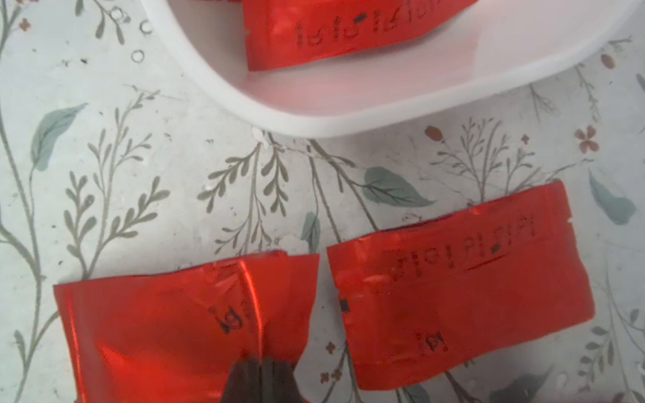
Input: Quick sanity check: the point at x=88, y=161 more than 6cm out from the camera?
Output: yes
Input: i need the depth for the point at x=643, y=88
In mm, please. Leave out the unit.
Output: 208
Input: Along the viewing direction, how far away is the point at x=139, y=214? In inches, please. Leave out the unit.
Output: 5
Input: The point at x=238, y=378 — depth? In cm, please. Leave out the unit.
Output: 9
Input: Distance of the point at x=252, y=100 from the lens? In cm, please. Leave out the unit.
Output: 11
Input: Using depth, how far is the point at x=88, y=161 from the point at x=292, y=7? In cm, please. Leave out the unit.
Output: 9
